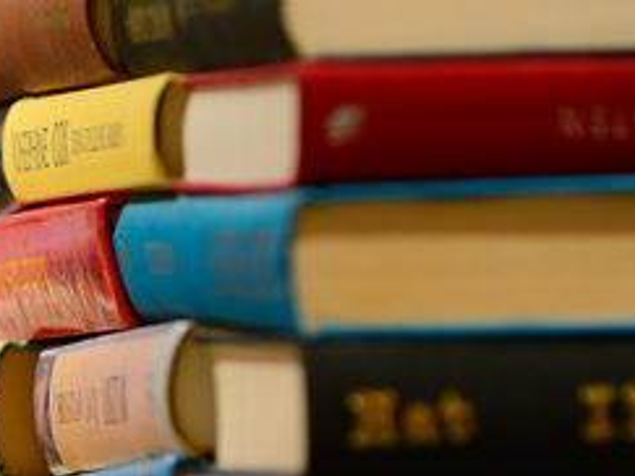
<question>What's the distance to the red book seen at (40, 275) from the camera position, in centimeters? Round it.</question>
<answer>It's 112 cm away.</answer>
